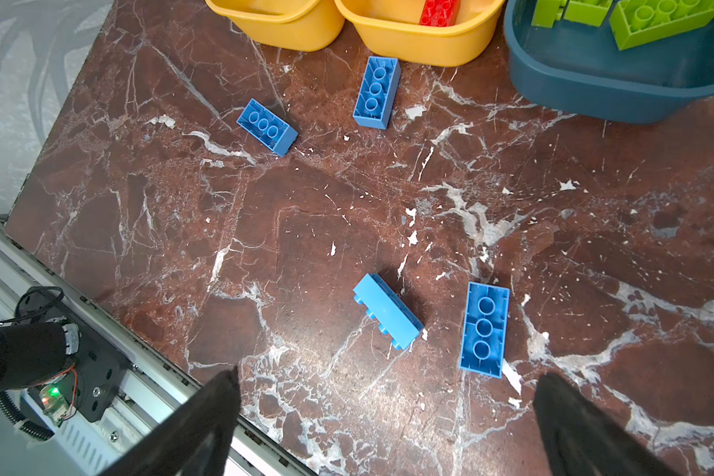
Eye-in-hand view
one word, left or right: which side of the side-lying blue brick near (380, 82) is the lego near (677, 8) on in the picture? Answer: right
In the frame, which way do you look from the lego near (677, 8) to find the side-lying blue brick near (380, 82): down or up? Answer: down
